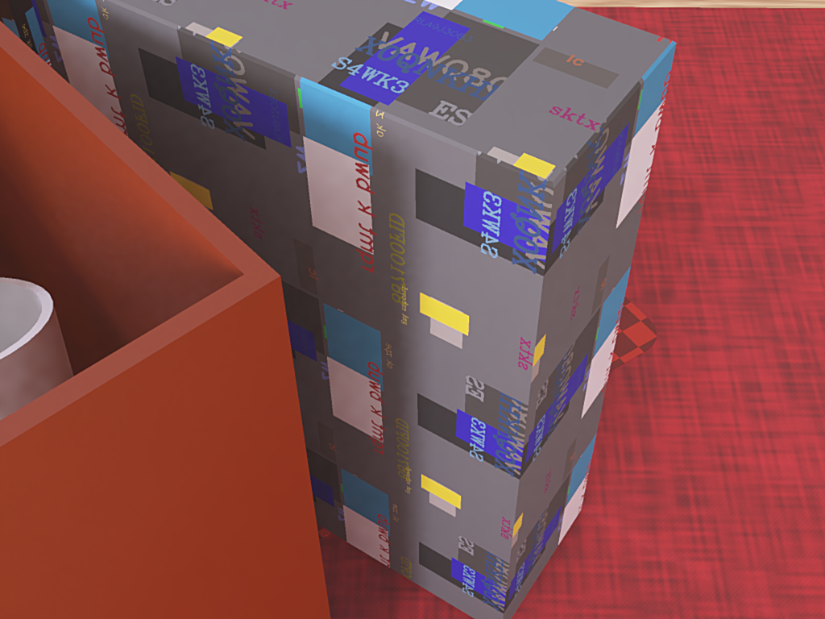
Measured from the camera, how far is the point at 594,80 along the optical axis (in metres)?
0.257

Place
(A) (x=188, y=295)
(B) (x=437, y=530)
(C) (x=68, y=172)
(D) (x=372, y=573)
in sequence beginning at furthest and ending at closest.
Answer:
(D) (x=372, y=573)
(B) (x=437, y=530)
(C) (x=68, y=172)
(A) (x=188, y=295)

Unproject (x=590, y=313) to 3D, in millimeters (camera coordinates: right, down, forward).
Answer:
(50, 1, 309)

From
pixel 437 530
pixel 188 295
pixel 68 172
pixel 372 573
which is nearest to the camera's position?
pixel 188 295

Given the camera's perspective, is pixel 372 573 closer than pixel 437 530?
No

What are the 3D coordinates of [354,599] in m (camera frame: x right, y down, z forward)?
(-0.022, 0.108, 0.409)

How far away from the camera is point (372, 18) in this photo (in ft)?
0.899

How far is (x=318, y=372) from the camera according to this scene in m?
0.348

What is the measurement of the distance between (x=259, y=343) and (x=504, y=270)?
0.066 m

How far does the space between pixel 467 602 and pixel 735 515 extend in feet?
0.377

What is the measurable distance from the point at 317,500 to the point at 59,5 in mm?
203

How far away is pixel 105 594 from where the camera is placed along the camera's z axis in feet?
0.788

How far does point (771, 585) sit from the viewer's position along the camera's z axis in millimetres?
412

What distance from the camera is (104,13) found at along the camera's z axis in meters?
0.286

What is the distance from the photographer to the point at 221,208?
316 mm

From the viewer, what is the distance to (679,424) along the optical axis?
460mm

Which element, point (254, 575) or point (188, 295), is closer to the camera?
point (188, 295)

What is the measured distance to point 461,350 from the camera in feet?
0.964

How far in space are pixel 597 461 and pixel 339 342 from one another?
164 millimetres

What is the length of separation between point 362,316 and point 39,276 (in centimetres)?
13.4

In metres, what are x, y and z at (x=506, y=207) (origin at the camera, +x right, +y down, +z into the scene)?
(0.021, -0.023, 0.246)

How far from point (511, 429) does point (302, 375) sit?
0.082 meters

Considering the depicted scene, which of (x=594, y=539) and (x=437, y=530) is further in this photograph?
(x=594, y=539)
